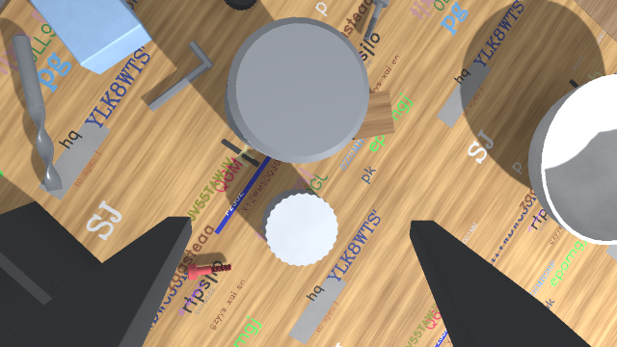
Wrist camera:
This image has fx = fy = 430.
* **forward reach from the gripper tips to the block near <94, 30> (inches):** 6.0
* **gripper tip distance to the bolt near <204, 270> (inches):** 8.1
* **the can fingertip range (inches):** 4.0
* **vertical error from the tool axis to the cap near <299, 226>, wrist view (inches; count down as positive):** +3.5
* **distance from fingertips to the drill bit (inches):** 9.5
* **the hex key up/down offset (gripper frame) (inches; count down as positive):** -0.4
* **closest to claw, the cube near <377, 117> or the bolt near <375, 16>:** cube
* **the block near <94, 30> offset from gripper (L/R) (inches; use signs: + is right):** -4.8
